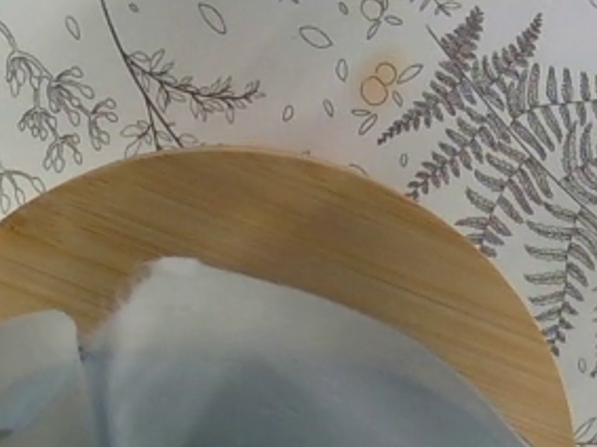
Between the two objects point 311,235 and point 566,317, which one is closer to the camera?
point 311,235

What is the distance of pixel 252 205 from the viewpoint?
0.13 meters

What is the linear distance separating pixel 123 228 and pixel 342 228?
34mm

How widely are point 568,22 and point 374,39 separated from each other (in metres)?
0.06

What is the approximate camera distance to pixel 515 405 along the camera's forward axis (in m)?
0.14

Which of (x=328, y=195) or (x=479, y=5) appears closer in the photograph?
(x=328, y=195)

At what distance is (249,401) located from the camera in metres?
0.09

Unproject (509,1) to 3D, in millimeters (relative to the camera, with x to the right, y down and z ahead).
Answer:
(64, -67, 267)

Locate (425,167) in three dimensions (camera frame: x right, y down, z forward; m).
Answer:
(0.040, -0.017, 0.273)

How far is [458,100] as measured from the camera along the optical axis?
271 millimetres

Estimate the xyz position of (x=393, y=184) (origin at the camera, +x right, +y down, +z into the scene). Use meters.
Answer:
(0.030, -0.012, 0.273)

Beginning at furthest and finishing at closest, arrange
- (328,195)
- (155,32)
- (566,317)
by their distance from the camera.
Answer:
(566,317)
(155,32)
(328,195)

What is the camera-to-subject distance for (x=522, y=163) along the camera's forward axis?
0.902 ft

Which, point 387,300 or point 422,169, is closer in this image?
point 387,300

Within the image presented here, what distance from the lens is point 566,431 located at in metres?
0.14

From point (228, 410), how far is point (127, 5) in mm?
194

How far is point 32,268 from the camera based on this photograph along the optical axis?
12.9cm

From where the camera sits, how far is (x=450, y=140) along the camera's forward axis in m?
0.27

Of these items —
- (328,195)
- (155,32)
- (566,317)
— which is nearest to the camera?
(328,195)

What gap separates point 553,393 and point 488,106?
14.9 centimetres

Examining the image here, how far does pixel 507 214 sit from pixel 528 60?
0.05 metres

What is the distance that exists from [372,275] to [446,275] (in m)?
0.01

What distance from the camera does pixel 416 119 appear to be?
27.0 centimetres
